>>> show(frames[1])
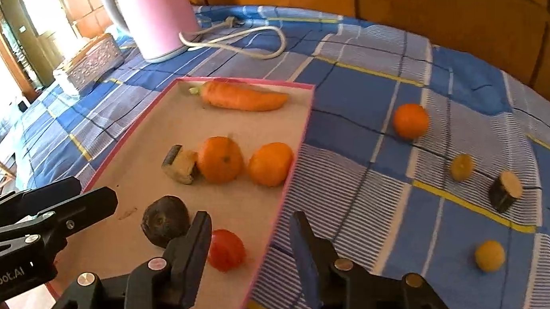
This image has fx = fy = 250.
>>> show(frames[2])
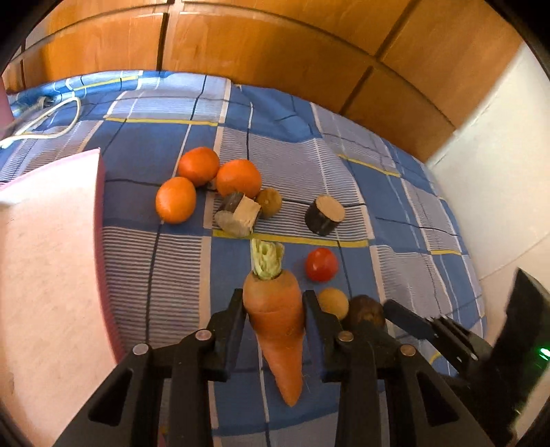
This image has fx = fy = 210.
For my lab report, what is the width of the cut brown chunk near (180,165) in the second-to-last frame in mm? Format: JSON {"estimate_mm": 33}
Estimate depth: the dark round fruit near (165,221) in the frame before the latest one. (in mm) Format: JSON {"estimate_mm": 179}
